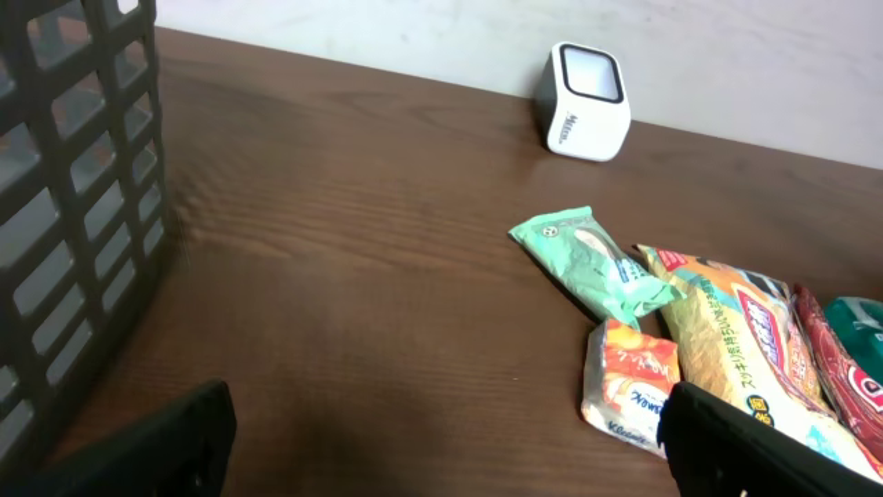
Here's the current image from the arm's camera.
### Can you tell me the distance from the gripper's fingers to the red snack packet at 853,391 in centimetres?
The fingertips are 35.1 cm from the red snack packet at 853,391.

